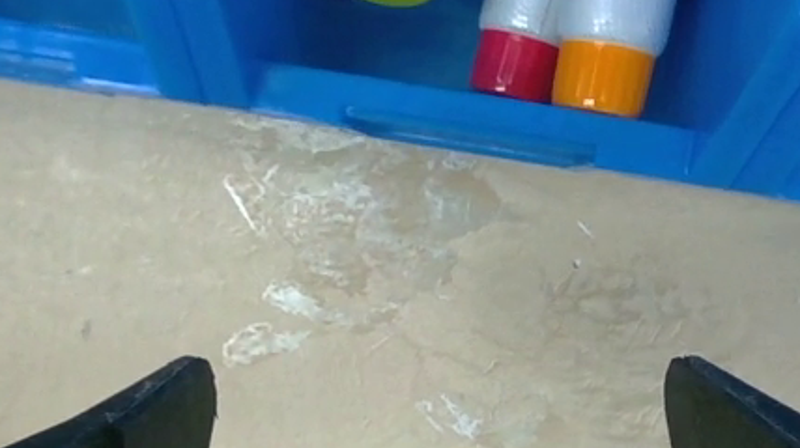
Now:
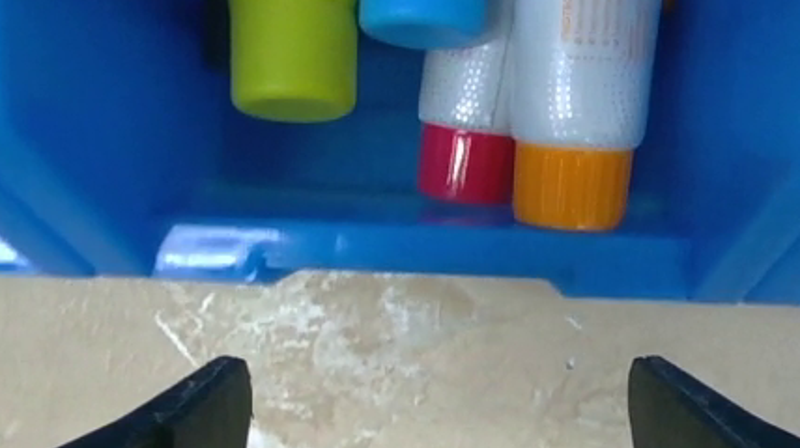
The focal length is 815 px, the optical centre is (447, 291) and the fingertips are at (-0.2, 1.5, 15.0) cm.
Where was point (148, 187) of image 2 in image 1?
[260, 35]
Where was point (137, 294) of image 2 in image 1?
[211, 157]
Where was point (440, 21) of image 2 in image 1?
out of view
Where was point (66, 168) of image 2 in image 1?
out of view
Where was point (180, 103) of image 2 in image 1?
out of view
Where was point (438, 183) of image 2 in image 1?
[489, 79]
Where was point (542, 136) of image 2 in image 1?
[584, 31]
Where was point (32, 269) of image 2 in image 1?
[153, 92]
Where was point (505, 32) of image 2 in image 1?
out of view
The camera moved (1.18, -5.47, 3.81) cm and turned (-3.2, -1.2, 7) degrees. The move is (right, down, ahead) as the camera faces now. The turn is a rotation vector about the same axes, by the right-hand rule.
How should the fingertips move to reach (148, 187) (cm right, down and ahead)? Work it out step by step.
Same point in image 1: (260, 35)
Lens distortion: small
With the camera's turn undone = (260, 35) rotated by (3.2, 1.2, -7) degrees = (242, 10)
Parallax in y = 10 - 187 = -177 px
Pixels from centre = 10 - 291 = -281 px
Depth = (focal length × move down - pixels from centre × move ahead) / parallax = (815 × (-5.47) - (-281) × 3.81) / (-177) = (-4458.05 - (-1070.61)) / (-177) = -3387.44 / (-177) = 19.1 cm
Right of the camera = (x - centre x) × depth / focal length = (148 - 447) × 19.1 / 815 = -7.0 cm
Down from the camera = (y - centre y) × depth / focal length = (187 - 291) × 19.1 / 815 = -2.4 cm
From the fingertips = (right, down, depth) - fingertips = (-7.0, -2.4, 19.1) - (-0.2, 1.5, 15.0) = (-6.8, -3.9, 4.1) cm
Between the fingers? no
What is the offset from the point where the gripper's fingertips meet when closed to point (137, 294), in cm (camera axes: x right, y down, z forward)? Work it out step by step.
Same point in image 1: (211, 157)
Lens distortion: small
With the camera's turn undone = (211, 157) rotated by (3.2, 1.2, -7) degrees = (210, 140)
Parallax in y = 140 - 294 = -154 px
Pixels from centre = 140 - 291 = -151 px
Depth = (focal length × move down - pixels from centre × move ahead) / parallax = (815 × (-5.47) - (-151) × 3.81) / (-154) = (-4458.05 - (-575.31)) / (-154) = -3882.74 / (-154) = 25.2 cm
Right of the camera = (x - centre x) × depth / focal length = (137 - 447) × 25.2 / 815 = -9.6 cm
Down from the camera = (y - centre y) × depth / focal length = (294 - 291) × 25.2 / 815 = 0.1 cm
From the fingertips = (right, down, depth) - fingertips = (-9.6, 0.1, 25.2) - (-0.2, 1.5, 15.0) = (-9.4, -1.4, 10.2) cm
Between the fingers? no
